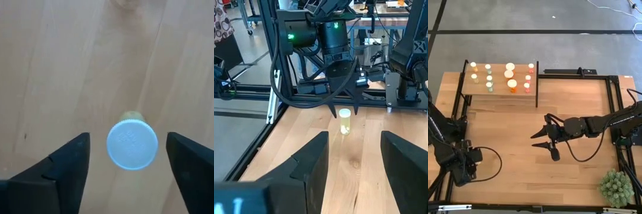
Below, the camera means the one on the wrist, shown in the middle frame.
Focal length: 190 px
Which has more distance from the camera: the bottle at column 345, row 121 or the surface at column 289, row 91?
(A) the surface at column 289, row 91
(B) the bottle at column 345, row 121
(A) the surface at column 289, row 91
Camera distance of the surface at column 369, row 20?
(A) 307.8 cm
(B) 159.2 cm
(B) 159.2 cm
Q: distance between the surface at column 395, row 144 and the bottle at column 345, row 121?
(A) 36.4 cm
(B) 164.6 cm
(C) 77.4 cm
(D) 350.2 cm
(A) 36.4 cm
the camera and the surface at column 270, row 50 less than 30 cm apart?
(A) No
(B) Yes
(A) No
